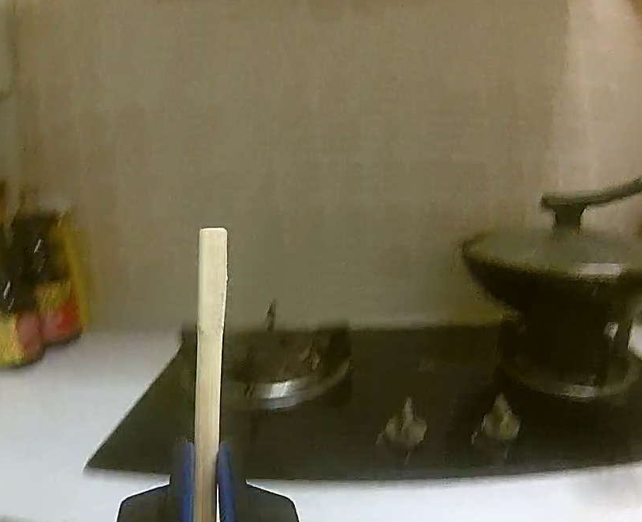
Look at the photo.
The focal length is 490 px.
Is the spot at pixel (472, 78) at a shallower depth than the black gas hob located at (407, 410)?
nope
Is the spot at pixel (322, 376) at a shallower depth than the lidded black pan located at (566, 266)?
nope
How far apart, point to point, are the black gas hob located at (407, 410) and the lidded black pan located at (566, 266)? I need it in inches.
9.2
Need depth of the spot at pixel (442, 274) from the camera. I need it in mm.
867
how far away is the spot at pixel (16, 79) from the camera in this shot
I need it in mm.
811
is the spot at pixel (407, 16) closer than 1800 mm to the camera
yep
